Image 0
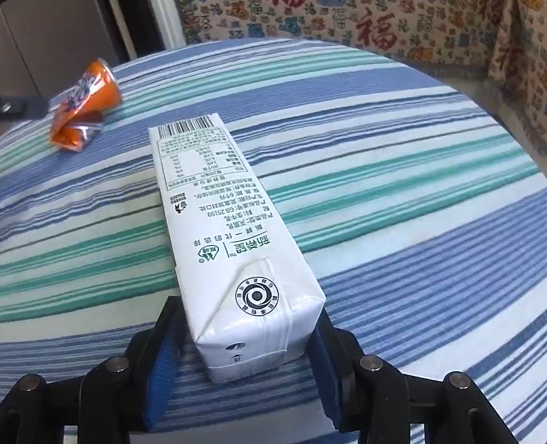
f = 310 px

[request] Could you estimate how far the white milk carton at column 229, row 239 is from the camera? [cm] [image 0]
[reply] About 9.9 cm
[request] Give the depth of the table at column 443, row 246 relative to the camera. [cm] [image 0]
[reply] About 13.3 cm
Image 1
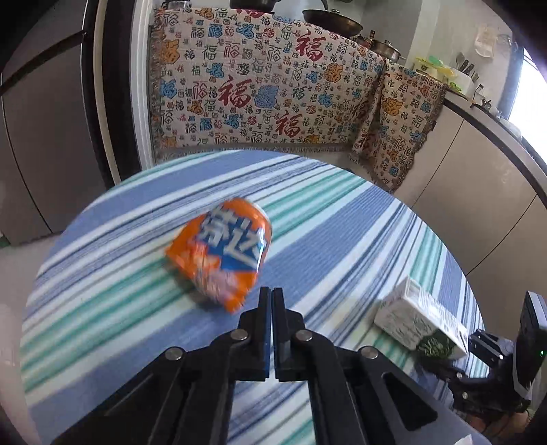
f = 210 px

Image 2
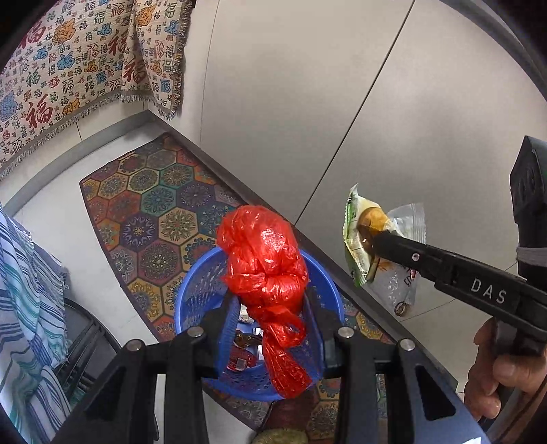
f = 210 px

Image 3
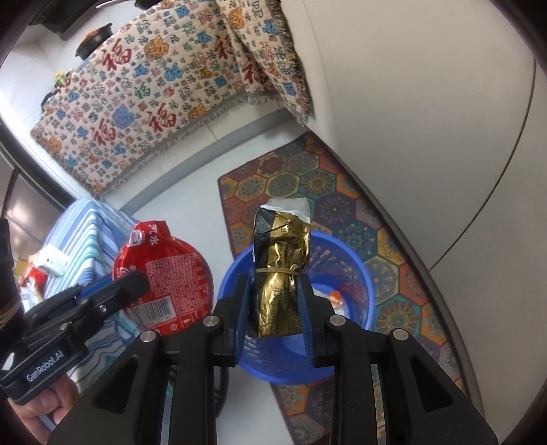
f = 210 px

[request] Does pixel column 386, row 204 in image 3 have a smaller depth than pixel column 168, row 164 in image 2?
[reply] Yes
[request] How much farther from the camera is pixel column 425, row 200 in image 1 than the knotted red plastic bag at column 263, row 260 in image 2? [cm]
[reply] 61.6 cm
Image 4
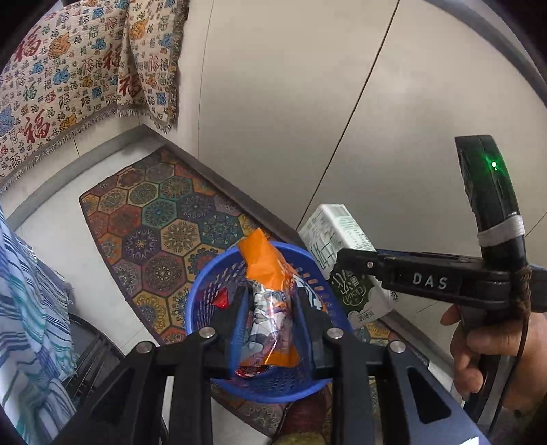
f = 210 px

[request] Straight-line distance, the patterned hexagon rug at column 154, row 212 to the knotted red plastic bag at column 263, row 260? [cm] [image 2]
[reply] About 59.4 cm
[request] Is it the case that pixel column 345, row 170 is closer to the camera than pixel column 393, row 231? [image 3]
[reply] No
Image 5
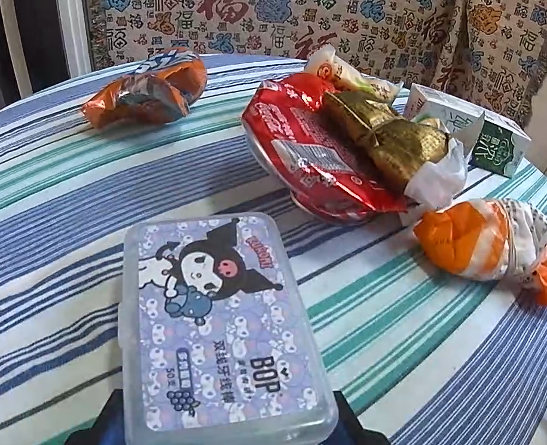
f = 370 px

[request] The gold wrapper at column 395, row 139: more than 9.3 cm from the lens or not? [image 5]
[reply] Yes
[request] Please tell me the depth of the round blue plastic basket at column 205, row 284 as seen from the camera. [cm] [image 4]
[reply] About 27.3 cm
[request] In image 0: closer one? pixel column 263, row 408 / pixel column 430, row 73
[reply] Pixel column 263, row 408
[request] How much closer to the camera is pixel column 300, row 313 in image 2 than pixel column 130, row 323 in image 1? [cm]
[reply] 3.0 cm
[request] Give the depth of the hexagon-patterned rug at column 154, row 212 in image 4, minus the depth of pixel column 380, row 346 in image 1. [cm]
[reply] 43.8 cm
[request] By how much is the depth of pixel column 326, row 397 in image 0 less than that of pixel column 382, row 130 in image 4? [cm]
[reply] 19.2 cm
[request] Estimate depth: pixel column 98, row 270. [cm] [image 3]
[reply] About 20.4 cm
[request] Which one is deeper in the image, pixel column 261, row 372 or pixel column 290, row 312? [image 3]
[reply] Pixel column 261, row 372
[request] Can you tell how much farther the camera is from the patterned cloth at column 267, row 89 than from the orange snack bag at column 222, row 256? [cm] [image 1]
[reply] About 44.9 cm
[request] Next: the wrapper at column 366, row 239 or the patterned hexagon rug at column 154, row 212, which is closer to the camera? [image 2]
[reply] The wrapper
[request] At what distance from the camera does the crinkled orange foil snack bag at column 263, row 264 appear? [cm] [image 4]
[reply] About 12.1 cm
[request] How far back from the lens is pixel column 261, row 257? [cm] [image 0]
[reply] About 9.5 cm
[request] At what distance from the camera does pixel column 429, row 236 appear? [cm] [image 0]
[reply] About 13.8 cm
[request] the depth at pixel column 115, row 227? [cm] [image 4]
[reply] About 53.2 cm
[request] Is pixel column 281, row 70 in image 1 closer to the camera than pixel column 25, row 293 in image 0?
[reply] No
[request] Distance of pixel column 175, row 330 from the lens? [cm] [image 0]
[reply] About 9.7 cm
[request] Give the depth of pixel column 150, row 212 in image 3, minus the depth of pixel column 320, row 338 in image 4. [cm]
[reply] 87.8 cm
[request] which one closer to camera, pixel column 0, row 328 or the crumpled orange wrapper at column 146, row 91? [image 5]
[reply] Pixel column 0, row 328
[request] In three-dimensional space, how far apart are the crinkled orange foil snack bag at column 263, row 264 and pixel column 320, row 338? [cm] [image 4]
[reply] About 5.6 cm
